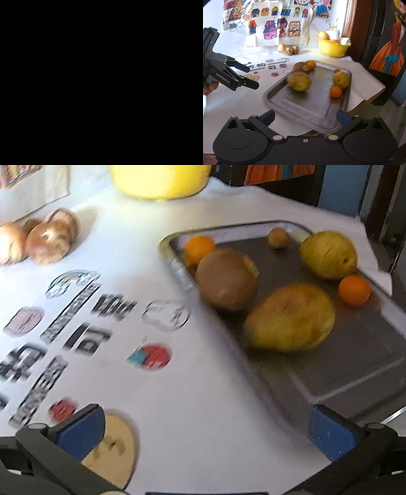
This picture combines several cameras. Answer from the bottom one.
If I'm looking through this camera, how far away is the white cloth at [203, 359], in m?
0.242 m
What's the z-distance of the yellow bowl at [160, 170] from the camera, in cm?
43.7 cm
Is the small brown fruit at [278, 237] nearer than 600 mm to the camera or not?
yep
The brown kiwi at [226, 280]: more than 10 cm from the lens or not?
yep
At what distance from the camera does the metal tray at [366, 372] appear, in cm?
23.6 cm
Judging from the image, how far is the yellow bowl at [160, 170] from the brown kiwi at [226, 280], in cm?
28.2 cm
